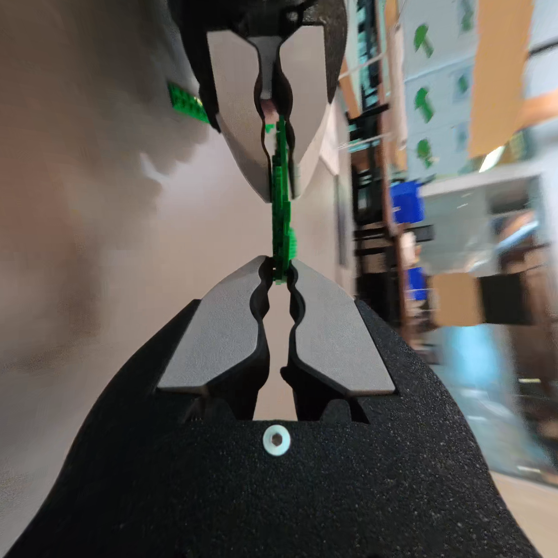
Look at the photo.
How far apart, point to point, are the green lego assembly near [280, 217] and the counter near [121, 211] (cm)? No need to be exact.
The green lego assembly near [280, 217] and the counter near [121, 211] are 11 cm apart.
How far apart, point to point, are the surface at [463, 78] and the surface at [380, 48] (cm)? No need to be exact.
The surface at [463, 78] and the surface at [380, 48] are 225 cm apart.
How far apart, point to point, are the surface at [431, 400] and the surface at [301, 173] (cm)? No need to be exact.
The surface at [431, 400] and the surface at [301, 173] are 13 cm apart.
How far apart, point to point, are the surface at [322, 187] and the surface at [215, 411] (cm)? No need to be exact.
The surface at [322, 187] and the surface at [215, 411] are 54 cm apart.
